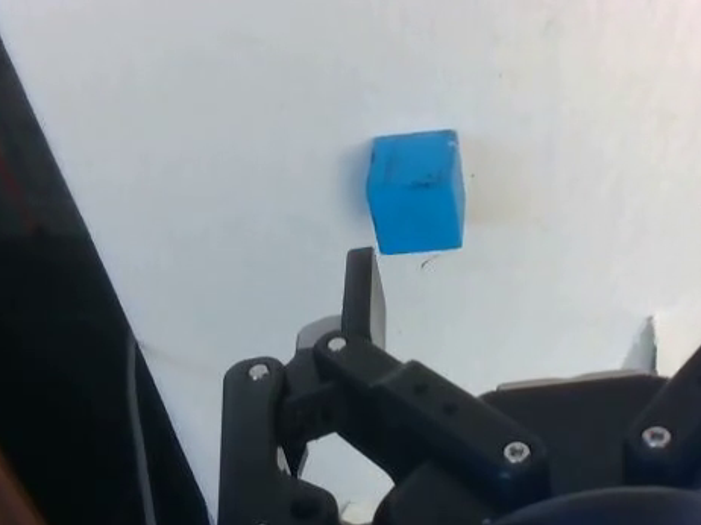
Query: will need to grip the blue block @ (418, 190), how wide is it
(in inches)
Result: ~2.1 in
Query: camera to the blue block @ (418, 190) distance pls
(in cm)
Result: ~50.5 cm
